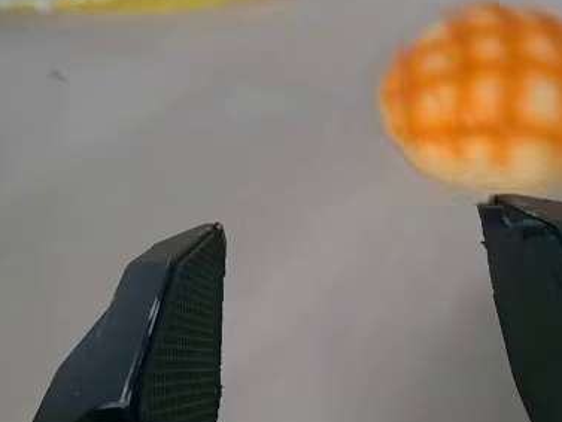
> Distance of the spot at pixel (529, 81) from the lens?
22.7 centimeters.
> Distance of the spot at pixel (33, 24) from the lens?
36.5 centimeters.
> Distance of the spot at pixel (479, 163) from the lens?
23.0 centimeters.
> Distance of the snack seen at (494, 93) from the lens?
22.8 centimeters.
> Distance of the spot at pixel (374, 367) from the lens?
19.0 centimeters.
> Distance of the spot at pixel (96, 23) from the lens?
35.6 centimeters.
